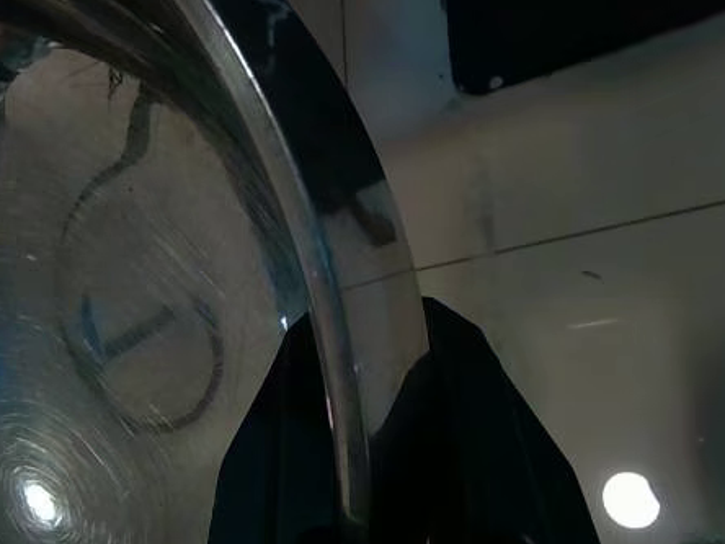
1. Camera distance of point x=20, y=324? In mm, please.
136 mm
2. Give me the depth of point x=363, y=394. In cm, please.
7.0 cm
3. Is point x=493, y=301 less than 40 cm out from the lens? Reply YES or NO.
NO
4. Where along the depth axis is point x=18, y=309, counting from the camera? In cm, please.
13.5 cm
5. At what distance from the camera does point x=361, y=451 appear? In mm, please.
70 mm
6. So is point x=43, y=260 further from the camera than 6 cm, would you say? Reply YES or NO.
YES
